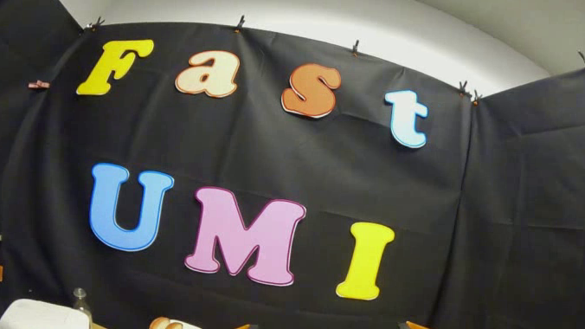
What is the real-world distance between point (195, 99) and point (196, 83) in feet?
0.244

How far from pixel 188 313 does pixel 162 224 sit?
0.340 metres

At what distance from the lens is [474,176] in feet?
3.248

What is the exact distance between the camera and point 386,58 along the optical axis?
1.305m

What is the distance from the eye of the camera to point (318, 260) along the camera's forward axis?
32.42 inches

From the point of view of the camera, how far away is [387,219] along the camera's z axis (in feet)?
2.953

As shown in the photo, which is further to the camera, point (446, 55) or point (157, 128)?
point (446, 55)

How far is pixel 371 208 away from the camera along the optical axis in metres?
0.907

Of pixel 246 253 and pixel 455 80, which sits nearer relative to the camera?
pixel 246 253

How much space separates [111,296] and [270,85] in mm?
1061

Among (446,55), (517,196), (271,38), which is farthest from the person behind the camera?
(446,55)

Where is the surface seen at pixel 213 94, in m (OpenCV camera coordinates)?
(-0.293, -0.294, 0.959)

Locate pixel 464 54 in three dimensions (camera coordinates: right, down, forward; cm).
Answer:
(117.5, -96.4, 155.8)

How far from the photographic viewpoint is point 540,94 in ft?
2.601

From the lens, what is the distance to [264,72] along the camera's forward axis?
3.401 ft

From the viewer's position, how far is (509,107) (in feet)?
3.148

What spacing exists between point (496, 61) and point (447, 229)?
1.802 m

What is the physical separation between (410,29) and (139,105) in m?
1.663

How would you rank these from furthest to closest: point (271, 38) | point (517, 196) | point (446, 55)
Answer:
point (446, 55) > point (271, 38) > point (517, 196)

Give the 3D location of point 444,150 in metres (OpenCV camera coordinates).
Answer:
(0.641, -0.088, 1.055)

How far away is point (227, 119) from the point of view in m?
0.941

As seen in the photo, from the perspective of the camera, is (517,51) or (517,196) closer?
(517,196)

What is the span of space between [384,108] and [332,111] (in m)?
0.228
